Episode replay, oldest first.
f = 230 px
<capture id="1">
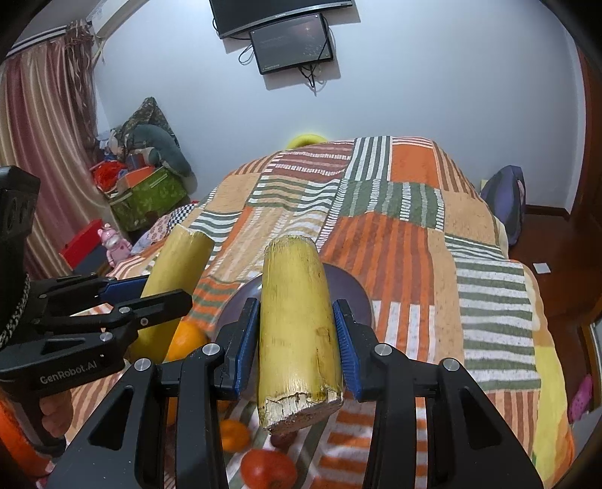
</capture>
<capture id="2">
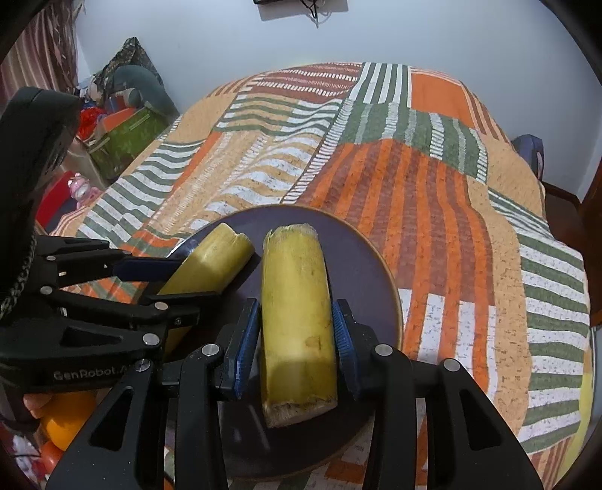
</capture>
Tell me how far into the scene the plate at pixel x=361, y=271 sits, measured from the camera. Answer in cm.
13.2
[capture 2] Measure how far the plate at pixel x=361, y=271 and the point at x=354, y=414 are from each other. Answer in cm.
8.0
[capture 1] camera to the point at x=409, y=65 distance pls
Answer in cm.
80.0
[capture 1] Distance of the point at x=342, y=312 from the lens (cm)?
10.4
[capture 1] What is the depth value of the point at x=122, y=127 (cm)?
118.5
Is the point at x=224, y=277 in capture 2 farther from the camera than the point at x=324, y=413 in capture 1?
yes
